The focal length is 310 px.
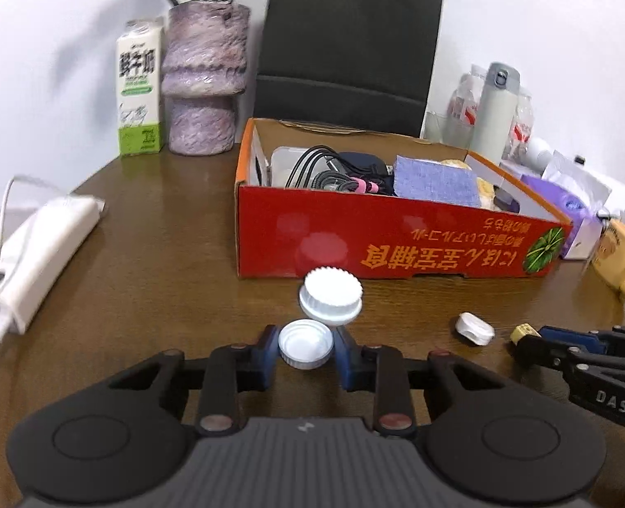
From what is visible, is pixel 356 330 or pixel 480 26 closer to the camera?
pixel 356 330

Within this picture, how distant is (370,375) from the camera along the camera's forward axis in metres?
0.097

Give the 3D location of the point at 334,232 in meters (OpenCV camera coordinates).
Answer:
(0.014, -0.014, 0.200)

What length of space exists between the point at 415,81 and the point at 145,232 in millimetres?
405

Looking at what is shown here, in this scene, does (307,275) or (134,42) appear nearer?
(307,275)

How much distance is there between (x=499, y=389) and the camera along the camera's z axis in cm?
6.4

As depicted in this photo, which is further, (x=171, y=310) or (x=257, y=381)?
(x=171, y=310)

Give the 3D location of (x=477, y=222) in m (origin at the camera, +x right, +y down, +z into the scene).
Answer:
(0.124, -0.023, 0.206)

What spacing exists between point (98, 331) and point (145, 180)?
24.8cm

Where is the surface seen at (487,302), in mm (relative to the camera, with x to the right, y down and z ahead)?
(145, 40, 224)

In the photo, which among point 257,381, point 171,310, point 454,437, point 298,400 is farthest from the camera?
point 171,310

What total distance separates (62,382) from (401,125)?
0.487 m

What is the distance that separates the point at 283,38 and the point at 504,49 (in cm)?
45.9

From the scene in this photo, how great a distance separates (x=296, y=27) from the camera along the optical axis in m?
0.340

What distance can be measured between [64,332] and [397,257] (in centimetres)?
23.7

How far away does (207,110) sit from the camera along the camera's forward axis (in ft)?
1.300

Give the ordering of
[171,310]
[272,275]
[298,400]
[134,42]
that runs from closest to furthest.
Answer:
[298,400]
[171,310]
[272,275]
[134,42]

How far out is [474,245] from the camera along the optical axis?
22.0 cm

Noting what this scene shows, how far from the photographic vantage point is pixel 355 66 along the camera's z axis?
0.377 meters

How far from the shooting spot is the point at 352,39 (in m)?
0.354

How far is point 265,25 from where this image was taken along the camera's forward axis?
33.3cm

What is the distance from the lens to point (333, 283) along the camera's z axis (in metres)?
0.197

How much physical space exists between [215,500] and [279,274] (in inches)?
7.14
